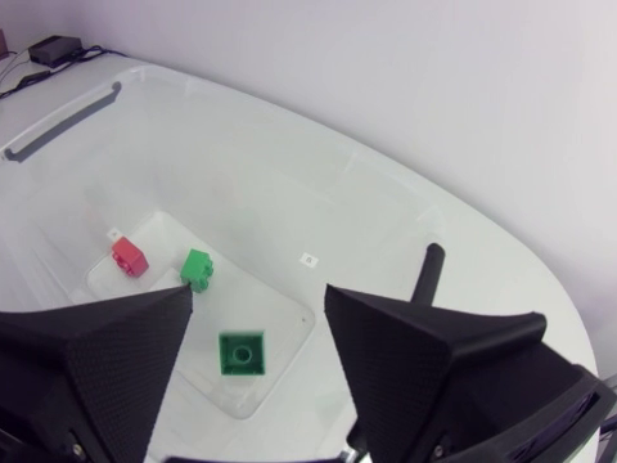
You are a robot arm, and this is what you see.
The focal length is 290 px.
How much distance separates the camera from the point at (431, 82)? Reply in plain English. Depth: 381mm.
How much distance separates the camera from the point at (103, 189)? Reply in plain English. Depth: 307mm.
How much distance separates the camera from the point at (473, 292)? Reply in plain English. Depth: 366mm.
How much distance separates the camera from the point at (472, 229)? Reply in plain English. Depth: 442mm.
